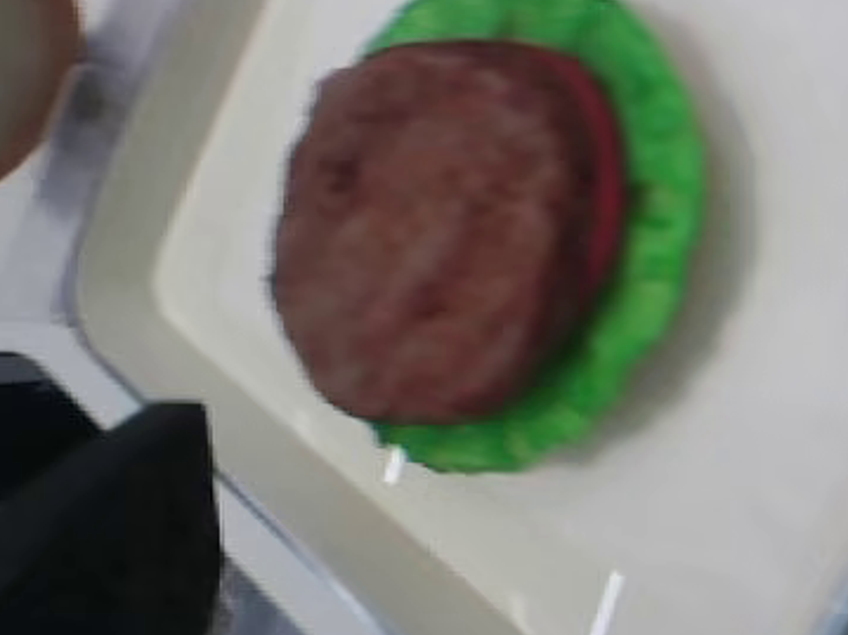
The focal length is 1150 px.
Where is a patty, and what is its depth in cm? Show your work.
Pixel: (433, 239)
Edge pixels: (430, 423), (438, 43)
Size in the image = √((438 − 430)² + (423 − 43)²) = 380 px
Actual size ≈ 8.7 cm
Distance from the camera = focal length × actual size ÷ size in the image = 1150 × 8.7 ÷ 380 = 26.3 cm
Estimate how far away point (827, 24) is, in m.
0.26
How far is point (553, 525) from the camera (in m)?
0.29
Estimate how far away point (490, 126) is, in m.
0.25
